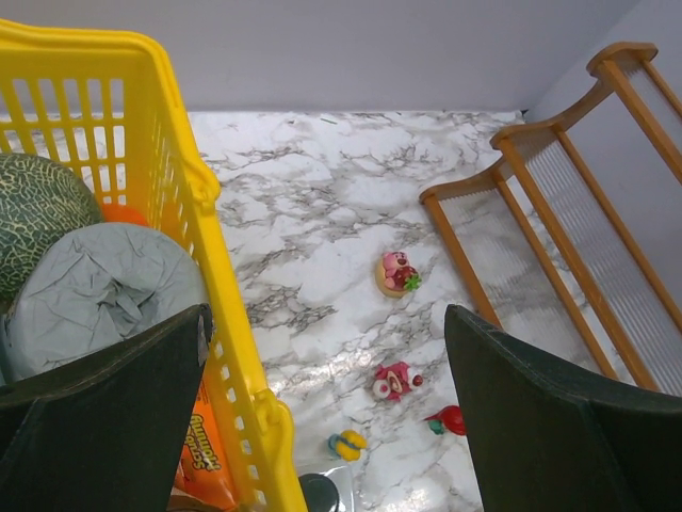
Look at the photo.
Query: Is the breadth of the pink toy at x=396, y=379 smaller than 0.1 meters? (Y/N)
Result: Y
Query: Estimate the distance from the camera to the melon at x=46, y=202. Tell me briefly.
Result: Estimated at 0.307 meters.
Query: As seen in the photo, which lies farther from the camera: the yellow basket at x=133, y=149 or the pink toy at x=396, y=379? Tell me briefly.
Result: The pink toy, by depth.
Query: Judging from the image, how far is the melon at x=46, y=202 from the yellow basket at x=133, y=149? Answer in a sentence.
Result: My estimate is 0.105 meters.
